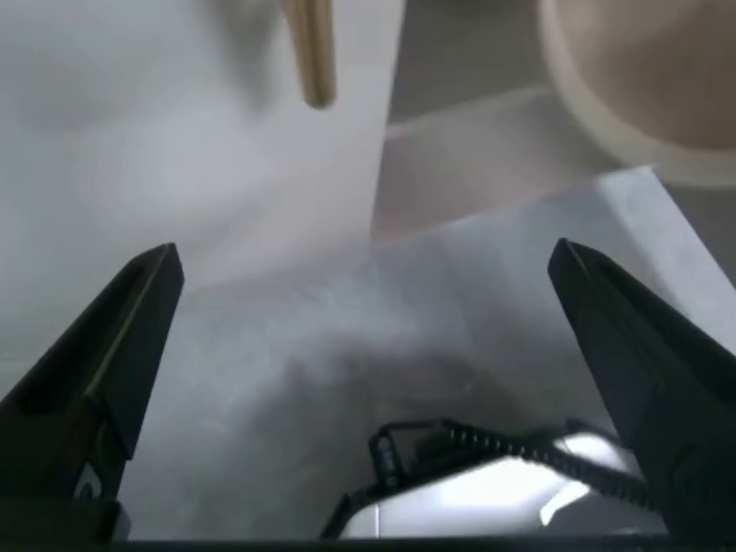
Q1. I'm trying to figure out if the point at (486, 353) or the point at (477, 528) is closer to the camera. Which?
(A) the point at (486, 353) (B) the point at (477, 528)
A1. B

Q2. Find the depth of the point at (336, 308).
(A) 250 cm (B) 166 cm (C) 111 cm (D) 74 cm
A2. D

Q3. please estimate depth for the point at (503, 373)
(A) 50 cm (B) 74 cm
A3. B

Q4. The point at (400, 295) is less than 40 cm from camera, true?
(A) No (B) Yes
A4. A

Q5. What distance separates the point at (190, 511) from the camera?
(A) 244 cm (B) 128 cm (C) 67 cm
A5. C

Q6. how far is the point at (423, 336) from the point at (503, 373) in real life
(A) 54 cm (B) 26 cm (C) 13 cm
A6. C

Q7. Camera distance of the point at (423, 336)?
(A) 162 cm (B) 34 cm (C) 74 cm
A7. C

Q8. Distance of the point at (486, 353) relative to the point at (336, 308)?
(A) 9 cm (B) 36 cm (C) 15 cm (D) 23 cm
A8. D

